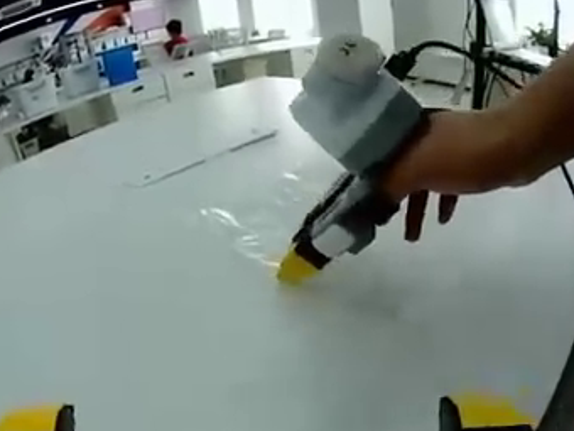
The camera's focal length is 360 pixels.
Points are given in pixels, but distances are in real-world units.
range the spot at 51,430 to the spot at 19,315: 32.2 centimeters
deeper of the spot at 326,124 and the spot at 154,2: the spot at 154,2
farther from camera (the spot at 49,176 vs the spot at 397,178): the spot at 49,176
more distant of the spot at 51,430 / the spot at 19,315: the spot at 19,315
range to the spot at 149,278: 34.2 centimeters
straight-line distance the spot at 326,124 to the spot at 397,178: 5.7 centimeters
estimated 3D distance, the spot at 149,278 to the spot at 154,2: 707.9 centimeters
